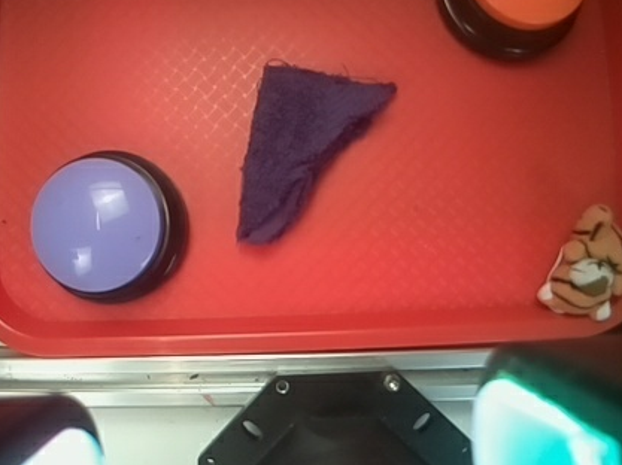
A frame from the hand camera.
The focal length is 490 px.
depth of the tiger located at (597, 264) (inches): 10.4
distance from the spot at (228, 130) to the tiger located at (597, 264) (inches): 8.6
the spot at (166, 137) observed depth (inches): 11.4
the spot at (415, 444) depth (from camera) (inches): 10.3
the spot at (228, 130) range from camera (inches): 11.5
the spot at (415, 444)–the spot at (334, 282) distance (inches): 3.9
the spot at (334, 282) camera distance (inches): 11.3
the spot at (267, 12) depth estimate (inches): 11.7
